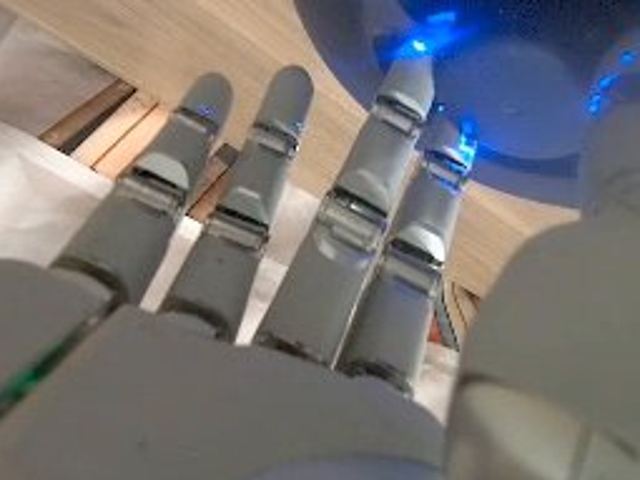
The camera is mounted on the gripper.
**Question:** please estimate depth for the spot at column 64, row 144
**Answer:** 46.7 cm

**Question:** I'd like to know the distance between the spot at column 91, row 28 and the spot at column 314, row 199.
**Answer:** 24.5 cm

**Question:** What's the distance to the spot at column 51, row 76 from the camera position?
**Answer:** 47.3 cm

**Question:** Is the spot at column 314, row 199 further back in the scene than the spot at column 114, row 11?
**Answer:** yep

